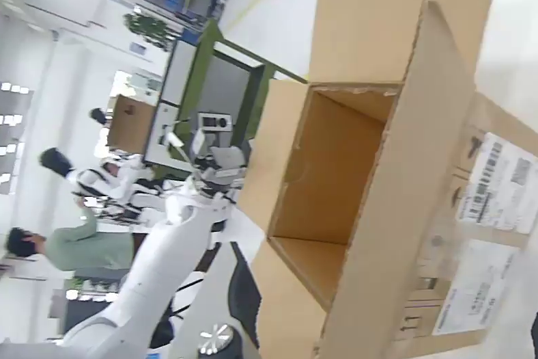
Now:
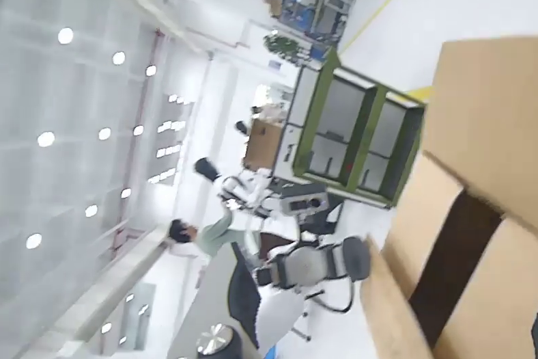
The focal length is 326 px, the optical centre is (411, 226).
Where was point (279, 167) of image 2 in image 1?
[152, 151]
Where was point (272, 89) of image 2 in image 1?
[134, 76]
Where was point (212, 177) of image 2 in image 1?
[64, 171]
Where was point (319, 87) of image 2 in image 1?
[197, 62]
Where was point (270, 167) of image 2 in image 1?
[141, 151]
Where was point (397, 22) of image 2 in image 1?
[282, 7]
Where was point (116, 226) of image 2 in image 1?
out of view
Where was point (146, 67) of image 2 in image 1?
out of view
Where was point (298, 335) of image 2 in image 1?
hidden
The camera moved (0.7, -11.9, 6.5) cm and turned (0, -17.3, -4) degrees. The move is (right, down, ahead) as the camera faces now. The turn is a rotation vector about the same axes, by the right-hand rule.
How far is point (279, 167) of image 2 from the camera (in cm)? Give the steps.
Same point in image 1: (152, 151)
Lens distortion: too large to triangulate
Depth ≈ 197.8 cm
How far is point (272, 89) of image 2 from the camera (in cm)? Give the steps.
Same point in image 1: (134, 76)
Lens distortion: too large to triangulate
Depth ≈ 601.6 cm
